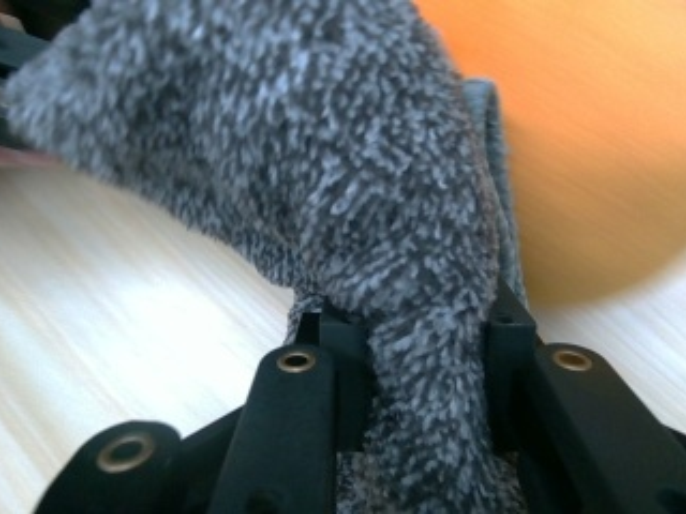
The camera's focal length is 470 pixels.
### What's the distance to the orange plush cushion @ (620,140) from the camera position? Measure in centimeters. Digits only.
18.2

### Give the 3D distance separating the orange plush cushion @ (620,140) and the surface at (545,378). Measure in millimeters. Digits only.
156

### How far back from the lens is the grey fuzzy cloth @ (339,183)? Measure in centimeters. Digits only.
7.3

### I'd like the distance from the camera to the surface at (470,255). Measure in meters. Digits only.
0.074

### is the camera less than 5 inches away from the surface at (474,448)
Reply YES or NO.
YES

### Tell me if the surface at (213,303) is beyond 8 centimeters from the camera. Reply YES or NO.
YES

